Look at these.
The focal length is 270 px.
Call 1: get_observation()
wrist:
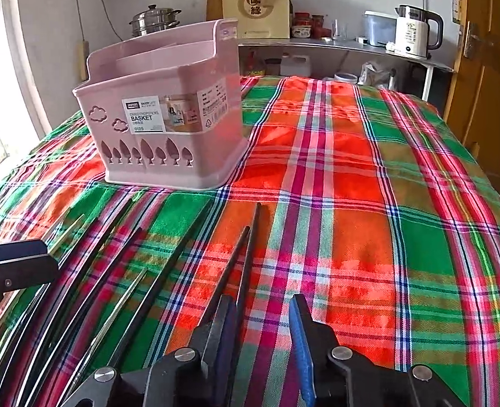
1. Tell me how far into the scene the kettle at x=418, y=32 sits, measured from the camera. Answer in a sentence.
The picture puts the kettle at x=418, y=32 at a depth of 0.746m.
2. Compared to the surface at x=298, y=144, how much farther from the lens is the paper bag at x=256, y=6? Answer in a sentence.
The additional distance from the camera to the paper bag at x=256, y=6, beyond the surface at x=298, y=144, is 0.727m.
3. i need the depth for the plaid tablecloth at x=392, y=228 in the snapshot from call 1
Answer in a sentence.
Measured from the camera, the plaid tablecloth at x=392, y=228 in the snapshot from call 1 is 0.176m away.
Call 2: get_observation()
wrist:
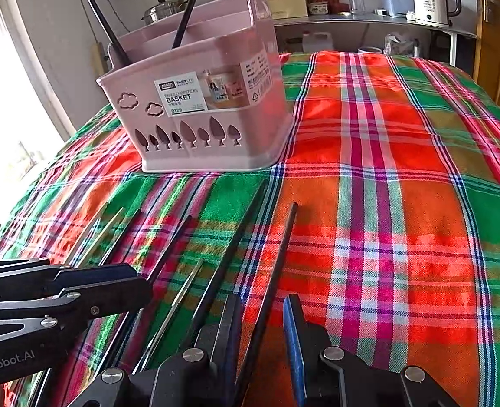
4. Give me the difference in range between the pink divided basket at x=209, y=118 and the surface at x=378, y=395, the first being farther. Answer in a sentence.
The front-to-back separation from the surface at x=378, y=395 back to the pink divided basket at x=209, y=118 is 0.141m.
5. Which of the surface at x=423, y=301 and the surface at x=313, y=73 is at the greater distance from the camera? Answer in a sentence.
Between the surface at x=423, y=301 and the surface at x=313, y=73, the one lying at greater depth is the surface at x=313, y=73.
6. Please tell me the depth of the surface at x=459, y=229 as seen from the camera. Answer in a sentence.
The estimated depth of the surface at x=459, y=229 from the camera is 0.126m.
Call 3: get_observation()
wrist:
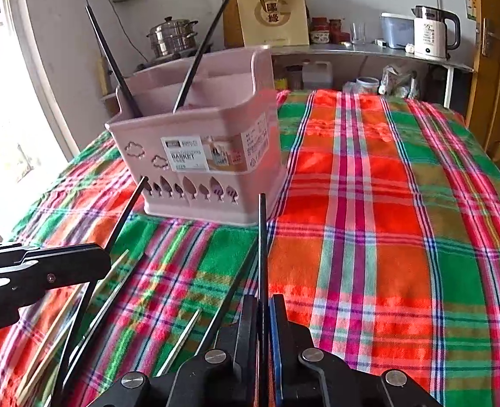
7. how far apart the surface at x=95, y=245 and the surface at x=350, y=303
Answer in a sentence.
The surface at x=95, y=245 and the surface at x=350, y=303 sit about 0.166m from each other.
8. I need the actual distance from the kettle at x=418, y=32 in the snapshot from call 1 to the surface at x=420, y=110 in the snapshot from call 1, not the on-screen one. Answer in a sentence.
Measured in 3D, the distance from the kettle at x=418, y=32 in the snapshot from call 1 to the surface at x=420, y=110 in the snapshot from call 1 is 0.755m.
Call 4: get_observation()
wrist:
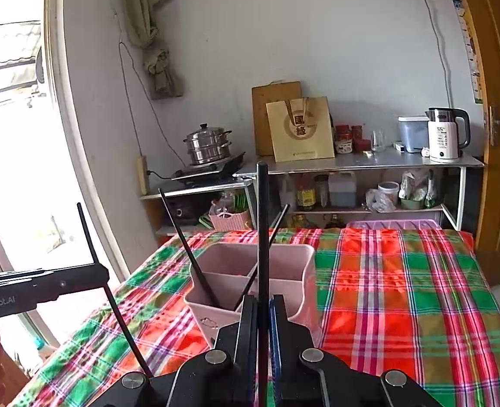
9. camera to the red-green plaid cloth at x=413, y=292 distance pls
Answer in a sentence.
Along the camera's viewing axis, the red-green plaid cloth at x=413, y=292 is 0.356m out.
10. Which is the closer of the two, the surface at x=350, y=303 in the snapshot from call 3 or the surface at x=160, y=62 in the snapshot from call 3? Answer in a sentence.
Checking the surface at x=350, y=303 in the snapshot from call 3 against the surface at x=160, y=62 in the snapshot from call 3, the one with less depth is the surface at x=350, y=303 in the snapshot from call 3.
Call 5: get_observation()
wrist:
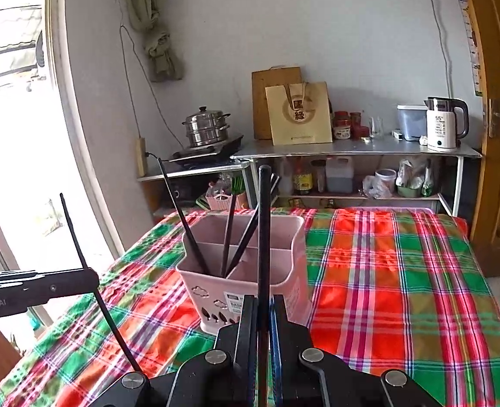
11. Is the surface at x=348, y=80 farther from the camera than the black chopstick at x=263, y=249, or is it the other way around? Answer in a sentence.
Comparing the black chopstick at x=263, y=249 and the surface at x=348, y=80, the more distant object is the surface at x=348, y=80.
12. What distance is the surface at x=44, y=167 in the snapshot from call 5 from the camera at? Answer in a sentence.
The surface at x=44, y=167 in the snapshot from call 5 lies at roughly 1.423m from the camera.
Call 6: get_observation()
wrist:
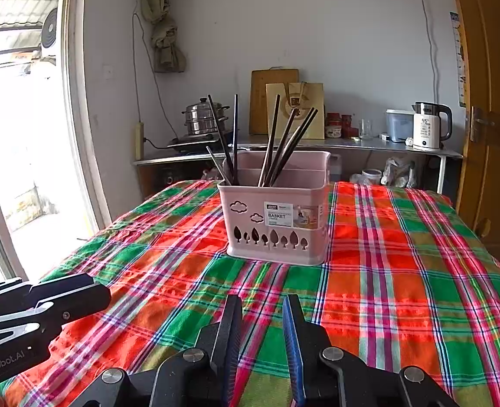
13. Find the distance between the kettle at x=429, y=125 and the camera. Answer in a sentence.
The kettle at x=429, y=125 has a depth from the camera of 1.020m.
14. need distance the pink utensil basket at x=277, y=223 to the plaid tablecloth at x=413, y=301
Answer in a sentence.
Measured point to point, the pink utensil basket at x=277, y=223 and the plaid tablecloth at x=413, y=301 are 0.202m apart.
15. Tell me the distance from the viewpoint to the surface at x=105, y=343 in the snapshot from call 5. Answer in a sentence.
Relative to the camera, the surface at x=105, y=343 in the snapshot from call 5 sits at a depth of 0.343m.
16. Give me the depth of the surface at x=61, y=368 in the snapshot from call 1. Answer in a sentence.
From the lens, the surface at x=61, y=368 in the snapshot from call 1 is about 0.114m away.
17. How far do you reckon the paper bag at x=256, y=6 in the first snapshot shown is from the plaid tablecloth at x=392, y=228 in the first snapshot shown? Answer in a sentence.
The distance of the paper bag at x=256, y=6 in the first snapshot shown from the plaid tablecloth at x=392, y=228 in the first snapshot shown is about 1.265m.
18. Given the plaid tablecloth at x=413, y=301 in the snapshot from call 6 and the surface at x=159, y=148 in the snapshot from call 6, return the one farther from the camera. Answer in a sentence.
Given the plaid tablecloth at x=413, y=301 in the snapshot from call 6 and the surface at x=159, y=148 in the snapshot from call 6, the farther one from the lens is the surface at x=159, y=148 in the snapshot from call 6.
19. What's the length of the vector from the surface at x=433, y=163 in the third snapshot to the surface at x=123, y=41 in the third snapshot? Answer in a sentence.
A straight line from the surface at x=433, y=163 in the third snapshot to the surface at x=123, y=41 in the third snapshot would be 1.758m long.
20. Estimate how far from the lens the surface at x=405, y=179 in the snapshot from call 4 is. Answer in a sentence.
The surface at x=405, y=179 in the snapshot from call 4 sits 1.247m from the camera.
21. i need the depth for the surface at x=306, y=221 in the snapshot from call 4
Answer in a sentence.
The picture puts the surface at x=306, y=221 in the snapshot from call 4 at a depth of 1.649m.
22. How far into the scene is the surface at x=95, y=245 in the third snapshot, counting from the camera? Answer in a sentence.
From the lens, the surface at x=95, y=245 in the third snapshot is about 0.137m away.
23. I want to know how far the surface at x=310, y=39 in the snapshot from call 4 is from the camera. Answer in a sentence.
Measured from the camera, the surface at x=310, y=39 in the snapshot from call 4 is 1.341m away.
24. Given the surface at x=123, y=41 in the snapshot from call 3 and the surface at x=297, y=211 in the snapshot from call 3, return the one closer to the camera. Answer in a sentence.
Of the surface at x=123, y=41 in the snapshot from call 3 and the surface at x=297, y=211 in the snapshot from call 3, nearest the camera position is the surface at x=297, y=211 in the snapshot from call 3.
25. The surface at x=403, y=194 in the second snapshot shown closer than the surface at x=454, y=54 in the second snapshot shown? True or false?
True
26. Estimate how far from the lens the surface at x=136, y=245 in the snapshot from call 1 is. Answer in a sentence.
The picture puts the surface at x=136, y=245 in the snapshot from call 1 at a depth of 0.188m.
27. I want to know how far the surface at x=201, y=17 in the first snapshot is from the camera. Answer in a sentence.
Seen from the camera, the surface at x=201, y=17 in the first snapshot lies at a depth of 1.284m.
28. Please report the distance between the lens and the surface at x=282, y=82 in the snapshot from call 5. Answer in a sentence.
Looking through the camera, the surface at x=282, y=82 in the snapshot from call 5 is about 1.472m away.
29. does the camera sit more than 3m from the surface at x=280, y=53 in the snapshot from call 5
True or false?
False
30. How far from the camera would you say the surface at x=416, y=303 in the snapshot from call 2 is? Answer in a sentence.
Looking through the camera, the surface at x=416, y=303 in the snapshot from call 2 is about 0.108m away.
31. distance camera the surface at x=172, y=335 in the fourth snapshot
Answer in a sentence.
Seen from the camera, the surface at x=172, y=335 in the fourth snapshot lies at a depth of 0.383m.
